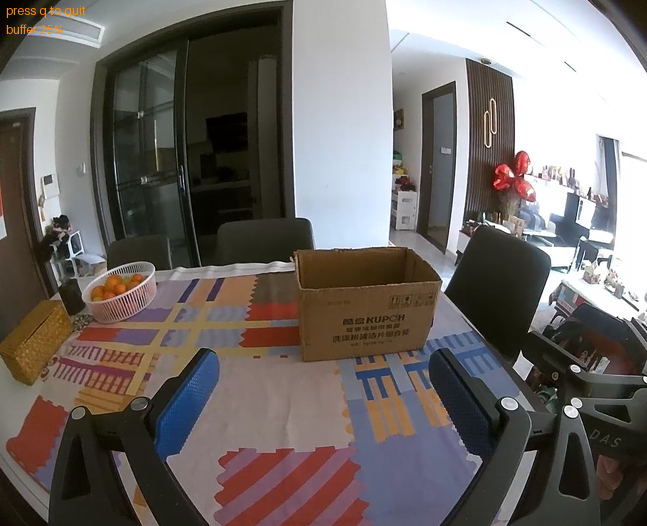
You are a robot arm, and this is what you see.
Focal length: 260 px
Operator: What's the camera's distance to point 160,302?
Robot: Its depth is about 2 feet.
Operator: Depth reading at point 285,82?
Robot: Looks like 4 feet.
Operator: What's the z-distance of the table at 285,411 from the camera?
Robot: Maybe 1 foot.
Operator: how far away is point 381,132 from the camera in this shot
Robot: 4 feet.
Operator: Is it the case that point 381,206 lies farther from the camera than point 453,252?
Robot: Nope.
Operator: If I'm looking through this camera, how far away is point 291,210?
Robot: 5 feet.
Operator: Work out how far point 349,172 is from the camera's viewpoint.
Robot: Its depth is about 5 feet.
